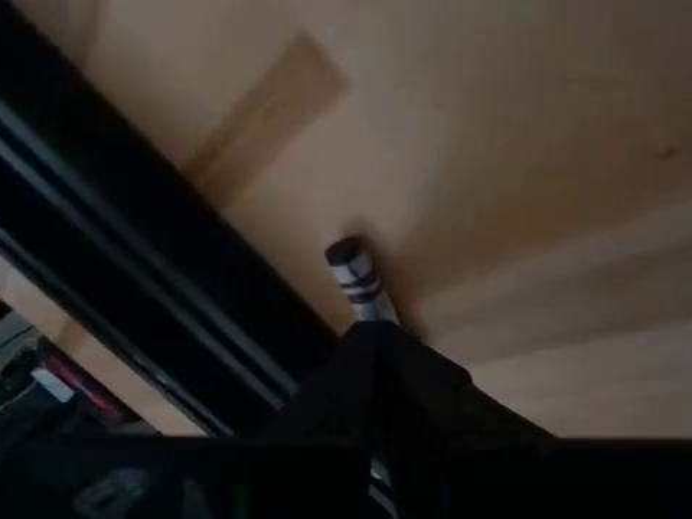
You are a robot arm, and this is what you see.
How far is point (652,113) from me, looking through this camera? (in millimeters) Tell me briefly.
The estimated depth of point (652,113) from the camera is 65 mm.
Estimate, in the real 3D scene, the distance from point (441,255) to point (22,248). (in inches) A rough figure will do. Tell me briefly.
Measured point to point, point (441,255) and point (22,248) are 5 in apart.
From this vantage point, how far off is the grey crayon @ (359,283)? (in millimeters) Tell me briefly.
Measured from the camera, the grey crayon @ (359,283) is 102 mm away.
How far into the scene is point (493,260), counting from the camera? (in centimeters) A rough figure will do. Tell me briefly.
Point (493,260) lies at roughly 9 cm from the camera.
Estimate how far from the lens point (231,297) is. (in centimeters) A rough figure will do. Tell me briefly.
The estimated depth of point (231,297) from the camera is 12 cm.
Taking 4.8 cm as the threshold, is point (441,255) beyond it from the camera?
Yes.
